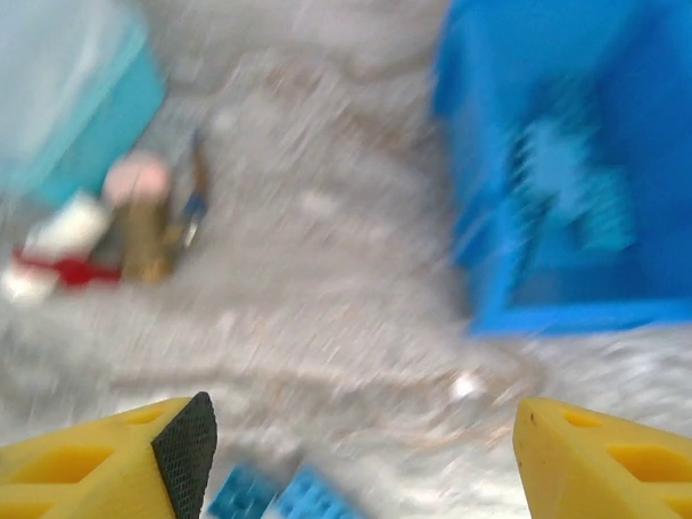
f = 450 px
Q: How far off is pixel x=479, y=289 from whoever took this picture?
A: 29.5 cm
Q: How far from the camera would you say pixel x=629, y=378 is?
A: 31.8 cm
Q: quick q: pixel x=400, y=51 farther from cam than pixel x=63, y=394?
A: yes
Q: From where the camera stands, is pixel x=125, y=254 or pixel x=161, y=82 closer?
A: pixel x=125, y=254
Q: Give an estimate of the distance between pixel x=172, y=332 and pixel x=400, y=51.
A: 31.3 cm
